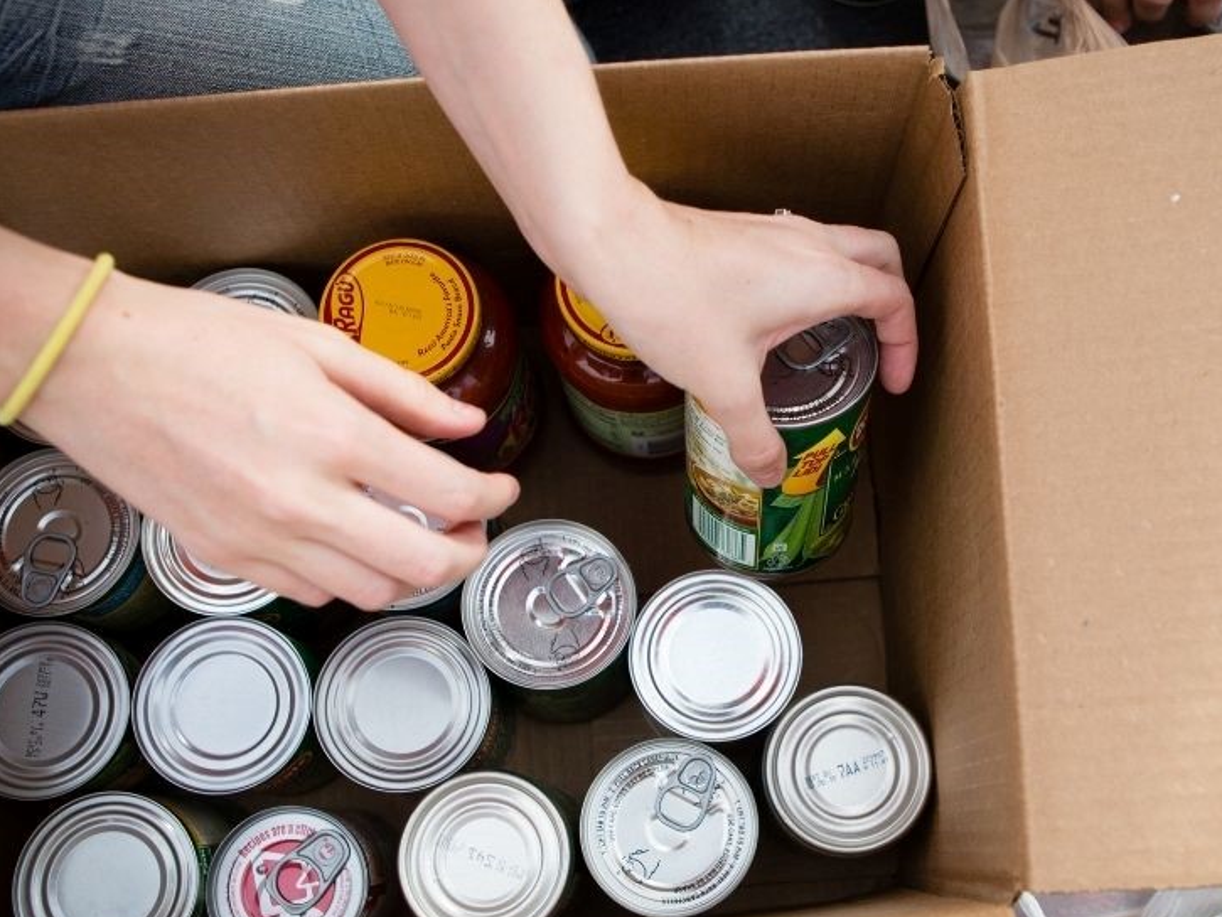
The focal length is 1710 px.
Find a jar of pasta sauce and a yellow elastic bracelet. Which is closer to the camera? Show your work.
Jar of pasta sauce: at (440, 336), depth ~ 66.7 cm
Yellow elastic bracelet: at (54, 344), depth ~ 52.7 cm
Compare the depths: 52.7 < 66.7
Closer: yellow elastic bracelet
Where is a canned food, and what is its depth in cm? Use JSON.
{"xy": [813, 445], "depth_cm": 62.8}
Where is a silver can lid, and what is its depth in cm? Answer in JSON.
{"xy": [107, 885], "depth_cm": 65.9}
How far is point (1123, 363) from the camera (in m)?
0.561
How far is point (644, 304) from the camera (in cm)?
56.3
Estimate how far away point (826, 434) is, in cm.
62.5
